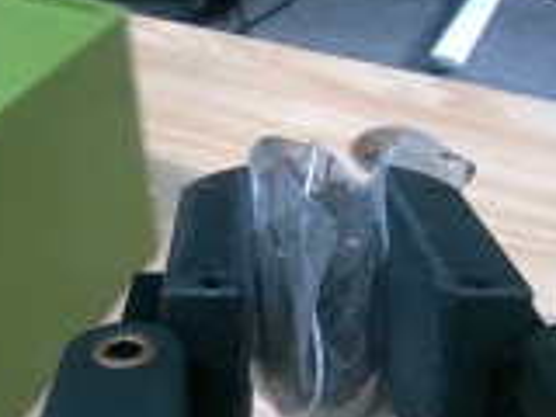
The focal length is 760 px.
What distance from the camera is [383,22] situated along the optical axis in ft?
5.833

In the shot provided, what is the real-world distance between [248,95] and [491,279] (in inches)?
15.70

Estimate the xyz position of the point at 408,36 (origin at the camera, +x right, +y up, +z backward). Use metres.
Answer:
(0.294, 0.391, -1.730)

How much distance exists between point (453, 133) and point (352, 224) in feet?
1.153

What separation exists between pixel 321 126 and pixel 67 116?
20.3 centimetres

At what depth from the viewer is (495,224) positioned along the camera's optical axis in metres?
0.381

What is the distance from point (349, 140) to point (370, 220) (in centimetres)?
33.6

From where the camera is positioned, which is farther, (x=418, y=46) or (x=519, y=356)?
(x=418, y=46)

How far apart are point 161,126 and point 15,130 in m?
0.203

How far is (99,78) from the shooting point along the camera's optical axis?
0.911 feet

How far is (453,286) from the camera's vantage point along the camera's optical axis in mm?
77

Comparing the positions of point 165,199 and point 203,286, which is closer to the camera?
point 203,286

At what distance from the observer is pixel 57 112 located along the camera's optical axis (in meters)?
0.260

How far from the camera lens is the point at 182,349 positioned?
0.237 feet

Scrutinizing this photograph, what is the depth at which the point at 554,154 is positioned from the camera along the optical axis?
423 mm

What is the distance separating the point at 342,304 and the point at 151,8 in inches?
68.07

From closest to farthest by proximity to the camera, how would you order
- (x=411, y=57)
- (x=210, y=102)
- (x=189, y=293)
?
(x=189, y=293) → (x=210, y=102) → (x=411, y=57)

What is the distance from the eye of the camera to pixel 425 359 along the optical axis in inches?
3.21

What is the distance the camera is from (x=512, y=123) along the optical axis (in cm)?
44.6

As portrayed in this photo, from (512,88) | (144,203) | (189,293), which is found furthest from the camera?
(512,88)

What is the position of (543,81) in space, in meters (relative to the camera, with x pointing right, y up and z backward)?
(0.544, 0.261, -1.574)

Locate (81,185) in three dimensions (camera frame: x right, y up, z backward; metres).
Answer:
(-0.076, 0.009, -0.286)

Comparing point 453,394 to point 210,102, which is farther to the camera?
point 210,102
